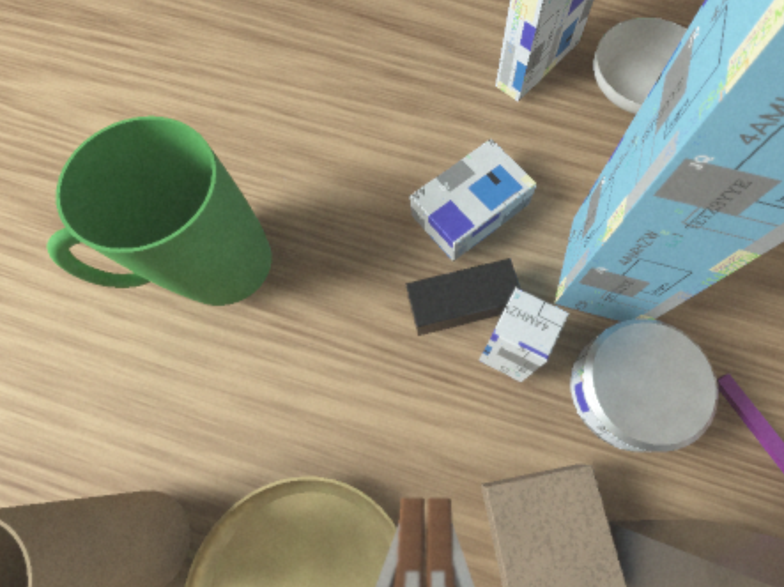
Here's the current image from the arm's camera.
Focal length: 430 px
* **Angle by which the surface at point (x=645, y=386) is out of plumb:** 90°
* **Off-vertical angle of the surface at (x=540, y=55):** 0°
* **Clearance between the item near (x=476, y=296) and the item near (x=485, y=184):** 1.7 centimeters
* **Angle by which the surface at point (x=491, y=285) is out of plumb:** 90°
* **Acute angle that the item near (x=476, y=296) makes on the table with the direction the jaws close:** 15°
